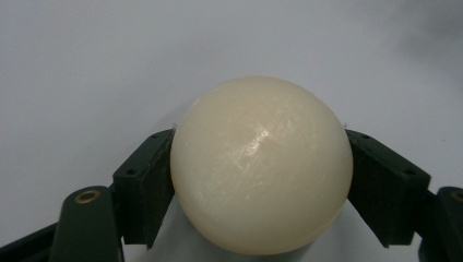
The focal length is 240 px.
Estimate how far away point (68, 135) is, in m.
0.117
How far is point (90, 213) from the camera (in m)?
0.057
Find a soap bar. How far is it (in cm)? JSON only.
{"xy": [261, 154], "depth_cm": 6.8}
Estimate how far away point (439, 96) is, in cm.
13.3
